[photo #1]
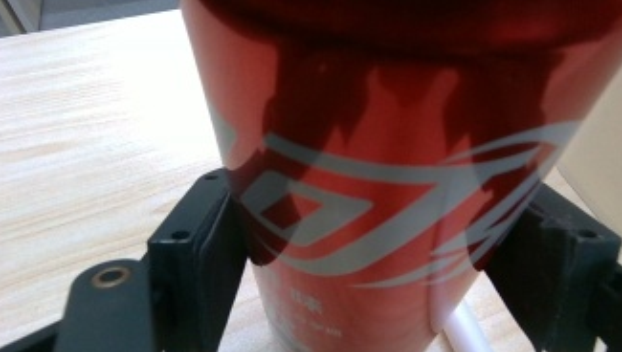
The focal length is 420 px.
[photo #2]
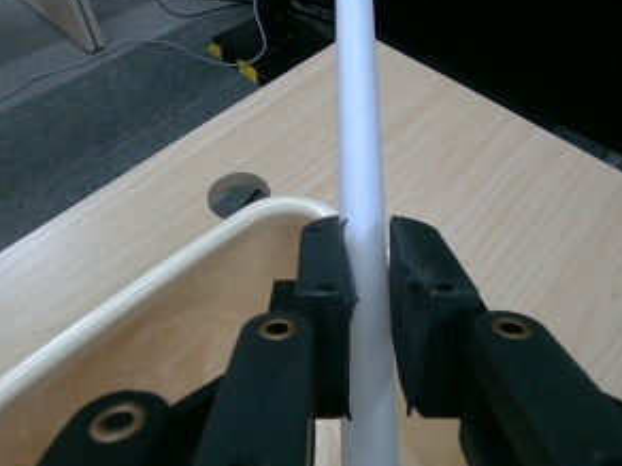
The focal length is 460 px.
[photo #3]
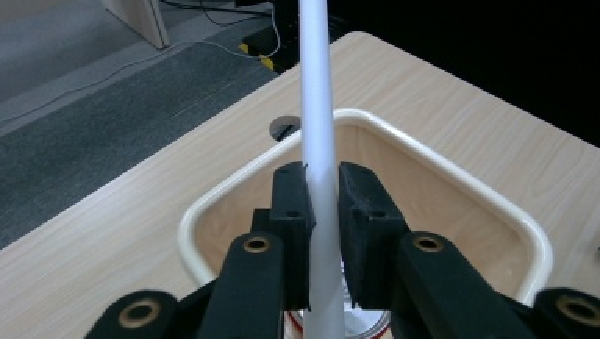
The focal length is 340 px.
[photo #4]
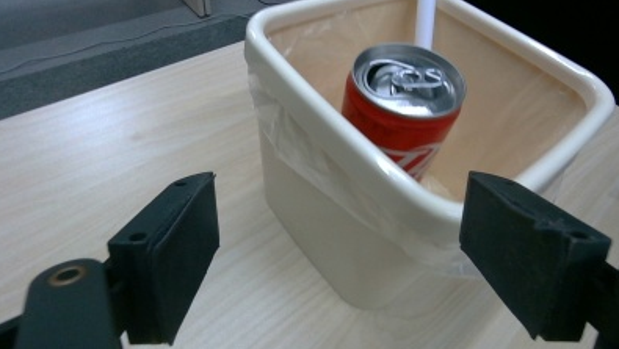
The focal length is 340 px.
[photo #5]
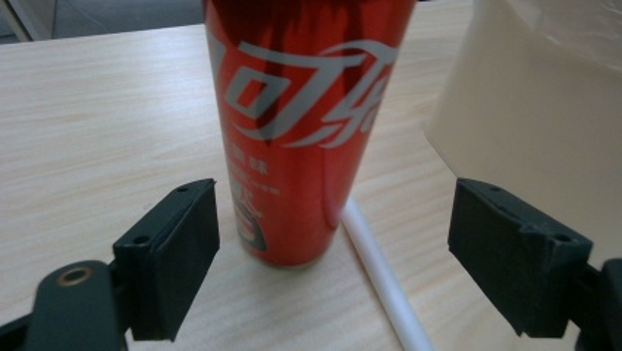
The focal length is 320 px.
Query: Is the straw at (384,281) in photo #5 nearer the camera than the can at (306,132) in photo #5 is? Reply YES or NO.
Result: NO
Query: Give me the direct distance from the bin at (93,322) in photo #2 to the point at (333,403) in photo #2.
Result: About 102 millimeters.
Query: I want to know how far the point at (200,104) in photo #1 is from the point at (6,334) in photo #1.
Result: Roughly 132 millimeters in a straight line.
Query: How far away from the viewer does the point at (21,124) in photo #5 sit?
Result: 213 millimeters.
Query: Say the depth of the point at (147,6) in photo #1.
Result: The point at (147,6) in photo #1 sits about 1489 millimeters away.
